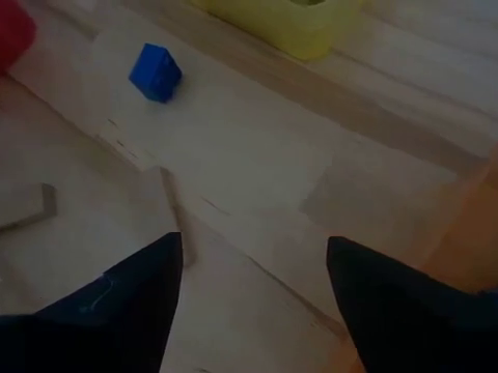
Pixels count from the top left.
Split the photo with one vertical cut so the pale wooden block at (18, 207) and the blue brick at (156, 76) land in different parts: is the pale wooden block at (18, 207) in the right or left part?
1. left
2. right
1.
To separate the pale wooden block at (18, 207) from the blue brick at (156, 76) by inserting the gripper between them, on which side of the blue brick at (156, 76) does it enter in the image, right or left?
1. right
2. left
2.
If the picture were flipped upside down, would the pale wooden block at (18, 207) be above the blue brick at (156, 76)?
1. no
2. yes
2.
